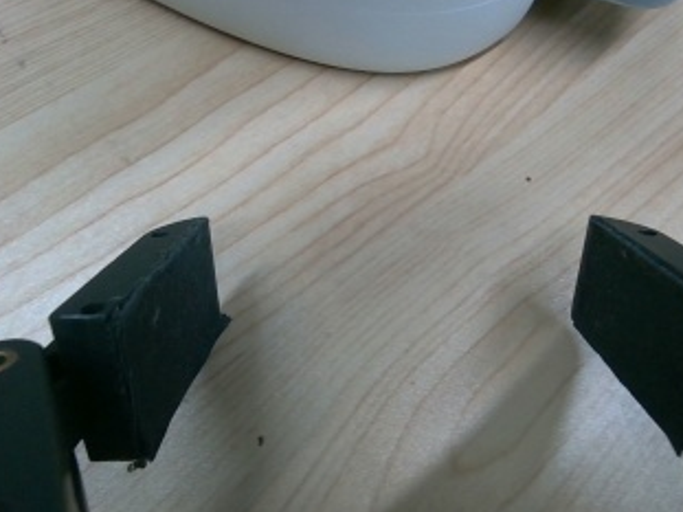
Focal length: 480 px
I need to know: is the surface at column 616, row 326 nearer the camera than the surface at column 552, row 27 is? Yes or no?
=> yes
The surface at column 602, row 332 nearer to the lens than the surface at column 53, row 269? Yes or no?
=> yes
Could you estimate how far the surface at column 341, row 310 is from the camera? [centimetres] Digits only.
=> 10.4
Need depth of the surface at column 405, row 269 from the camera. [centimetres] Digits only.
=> 10.8
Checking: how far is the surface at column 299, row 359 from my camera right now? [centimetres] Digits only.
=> 9.9
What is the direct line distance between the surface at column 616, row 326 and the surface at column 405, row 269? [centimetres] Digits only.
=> 4.4
